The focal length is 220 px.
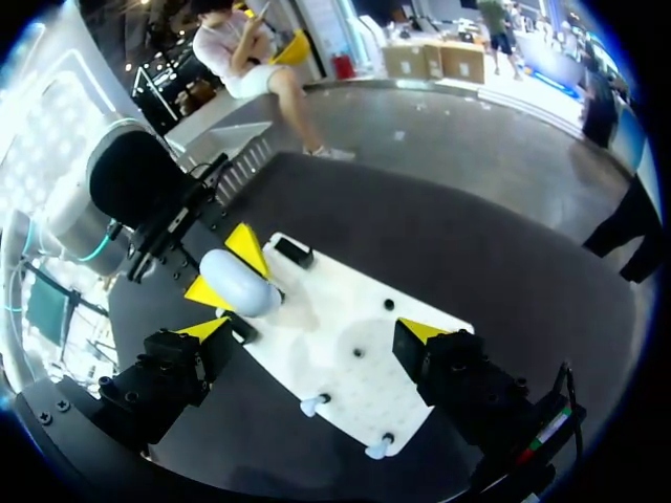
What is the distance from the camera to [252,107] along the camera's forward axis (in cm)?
88.4

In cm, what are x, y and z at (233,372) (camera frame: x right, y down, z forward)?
(-11.6, 16.7, 23.9)

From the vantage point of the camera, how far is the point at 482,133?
1275mm

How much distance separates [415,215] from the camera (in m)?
0.277

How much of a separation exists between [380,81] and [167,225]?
3028 millimetres

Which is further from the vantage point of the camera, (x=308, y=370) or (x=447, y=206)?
(x=447, y=206)

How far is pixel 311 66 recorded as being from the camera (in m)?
2.469

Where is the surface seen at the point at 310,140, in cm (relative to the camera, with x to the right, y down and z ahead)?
(-5.9, -53.9, 106.6)

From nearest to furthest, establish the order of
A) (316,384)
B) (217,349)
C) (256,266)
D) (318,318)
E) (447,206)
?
(217,349), (256,266), (316,384), (318,318), (447,206)

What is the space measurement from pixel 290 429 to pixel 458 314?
0.221m

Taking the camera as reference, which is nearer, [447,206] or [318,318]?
[318,318]

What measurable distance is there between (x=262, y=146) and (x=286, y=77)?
67.4 centimetres

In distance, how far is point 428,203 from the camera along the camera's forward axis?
28.0 cm

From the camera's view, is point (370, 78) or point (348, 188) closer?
point (348, 188)

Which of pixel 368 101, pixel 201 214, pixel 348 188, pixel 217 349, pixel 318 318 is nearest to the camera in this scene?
pixel 217 349

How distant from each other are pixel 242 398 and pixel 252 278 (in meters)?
0.210

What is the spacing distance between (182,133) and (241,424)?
1.465 meters

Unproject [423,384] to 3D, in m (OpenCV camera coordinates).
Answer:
(0.041, 0.057, 0.071)

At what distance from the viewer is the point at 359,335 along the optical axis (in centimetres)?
21.6

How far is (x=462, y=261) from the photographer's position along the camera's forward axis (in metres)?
0.222

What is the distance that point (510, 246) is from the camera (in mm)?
203

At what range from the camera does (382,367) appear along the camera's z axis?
0.190 meters

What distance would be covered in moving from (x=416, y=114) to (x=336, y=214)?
1.949 meters
